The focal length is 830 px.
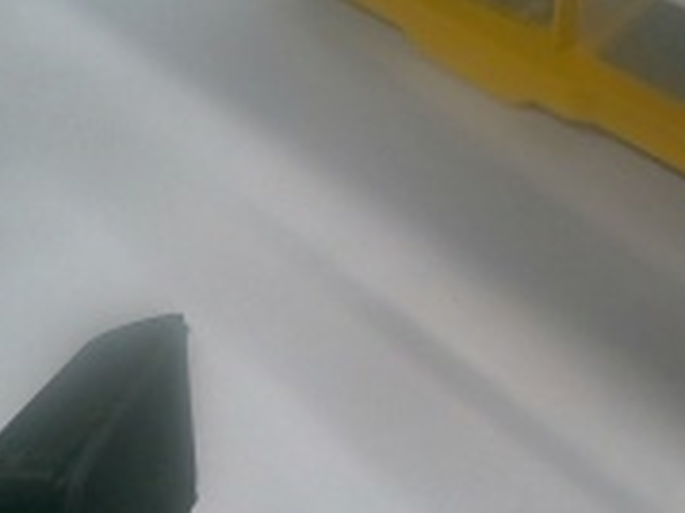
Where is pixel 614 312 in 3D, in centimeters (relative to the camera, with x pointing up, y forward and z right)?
(-1.7, 24.4, 8.1)

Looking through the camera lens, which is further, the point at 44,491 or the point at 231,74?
the point at 231,74

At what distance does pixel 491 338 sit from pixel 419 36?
0.436 feet

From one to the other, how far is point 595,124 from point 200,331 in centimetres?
14.7

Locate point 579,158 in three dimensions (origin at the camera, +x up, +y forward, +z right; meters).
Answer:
(0.033, 0.284, 0.081)

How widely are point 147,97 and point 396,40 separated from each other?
10.1 cm

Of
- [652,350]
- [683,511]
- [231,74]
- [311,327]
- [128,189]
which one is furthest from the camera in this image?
[231,74]

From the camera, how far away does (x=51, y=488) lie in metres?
0.066

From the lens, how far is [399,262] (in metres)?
0.268

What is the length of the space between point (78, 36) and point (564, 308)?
0.796ft

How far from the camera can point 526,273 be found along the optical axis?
10.13 inches

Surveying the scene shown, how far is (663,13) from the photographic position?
0.241 meters

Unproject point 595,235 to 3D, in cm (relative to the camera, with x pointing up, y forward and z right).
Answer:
(0.6, 26.3, 8.1)

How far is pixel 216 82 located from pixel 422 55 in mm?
82

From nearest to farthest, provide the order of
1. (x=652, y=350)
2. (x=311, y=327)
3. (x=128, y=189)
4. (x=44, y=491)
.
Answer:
(x=44, y=491) < (x=652, y=350) < (x=311, y=327) < (x=128, y=189)

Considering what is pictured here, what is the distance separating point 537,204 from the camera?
0.274 meters

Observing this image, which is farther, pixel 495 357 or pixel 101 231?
pixel 101 231

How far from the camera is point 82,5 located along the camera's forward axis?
38.5 cm

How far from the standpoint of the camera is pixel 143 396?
0.083 metres

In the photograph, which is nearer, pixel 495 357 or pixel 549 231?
pixel 495 357

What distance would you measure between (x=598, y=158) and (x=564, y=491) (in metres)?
0.122

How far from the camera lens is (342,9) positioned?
0.355 m

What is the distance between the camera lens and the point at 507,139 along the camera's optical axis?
29.4 cm
